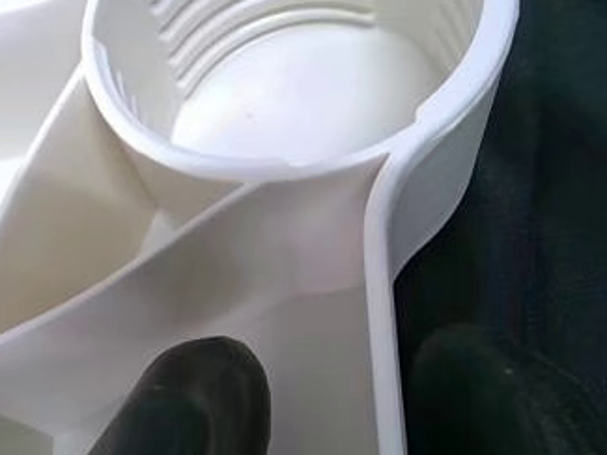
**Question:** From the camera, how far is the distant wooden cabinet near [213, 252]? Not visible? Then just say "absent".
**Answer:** absent

**Question:** Farther one, the threaded corner socket near [297, 13] or the spot at pixel [480, 357]? Not visible? Then just say "absent".
**Answer:** The threaded corner socket near [297, 13].

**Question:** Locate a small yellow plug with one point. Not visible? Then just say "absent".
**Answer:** absent

